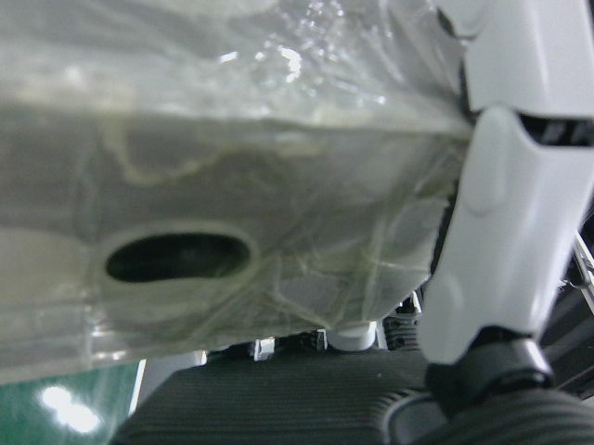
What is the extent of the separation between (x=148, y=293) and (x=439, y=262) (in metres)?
0.091

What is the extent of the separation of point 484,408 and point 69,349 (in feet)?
0.436

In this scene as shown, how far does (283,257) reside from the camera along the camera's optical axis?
0.140 meters

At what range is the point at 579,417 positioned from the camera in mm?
93

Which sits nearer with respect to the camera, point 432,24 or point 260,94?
point 260,94

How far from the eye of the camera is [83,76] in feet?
0.287

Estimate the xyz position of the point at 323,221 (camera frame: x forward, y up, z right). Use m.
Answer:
(0.129, 0.001, 0.008)

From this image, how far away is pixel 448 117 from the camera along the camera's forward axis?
11.3 cm

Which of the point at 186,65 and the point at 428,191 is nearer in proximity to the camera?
the point at 186,65

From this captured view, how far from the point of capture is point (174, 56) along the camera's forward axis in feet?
0.340

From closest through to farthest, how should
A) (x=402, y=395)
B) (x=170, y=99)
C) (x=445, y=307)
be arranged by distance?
(x=170, y=99), (x=445, y=307), (x=402, y=395)

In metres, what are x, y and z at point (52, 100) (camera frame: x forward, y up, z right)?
(0.084, 0.024, -0.048)

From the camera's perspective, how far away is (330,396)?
0.479 feet

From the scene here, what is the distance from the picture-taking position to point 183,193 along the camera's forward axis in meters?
0.107

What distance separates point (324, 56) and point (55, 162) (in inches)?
2.81

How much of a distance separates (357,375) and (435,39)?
0.114 meters

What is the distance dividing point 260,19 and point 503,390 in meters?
0.114

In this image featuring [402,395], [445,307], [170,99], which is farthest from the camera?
[402,395]

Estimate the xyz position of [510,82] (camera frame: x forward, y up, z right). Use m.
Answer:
(0.095, 0.032, 0.047)

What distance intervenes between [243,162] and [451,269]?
0.061 m

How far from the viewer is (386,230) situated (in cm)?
14.0

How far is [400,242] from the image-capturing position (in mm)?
148

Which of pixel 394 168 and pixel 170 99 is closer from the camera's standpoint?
pixel 170 99
